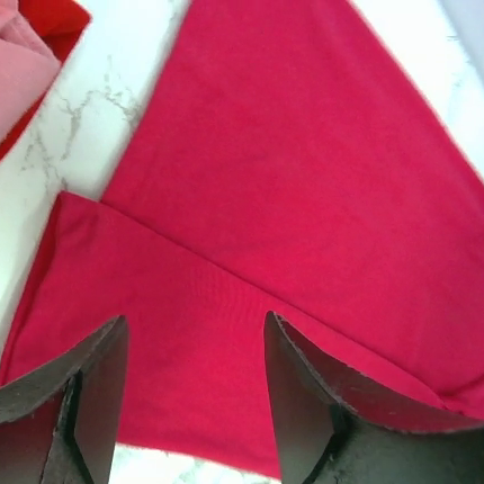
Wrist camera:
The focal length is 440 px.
Would pulling the red cloth at 59,21 to the right bring it closer to the centre of the photo?
Answer:
Yes.
Which side edge, left or right, would the red cloth at 59,21 leave the frame through if it took the longest horizontal path out?
Answer:
Right.
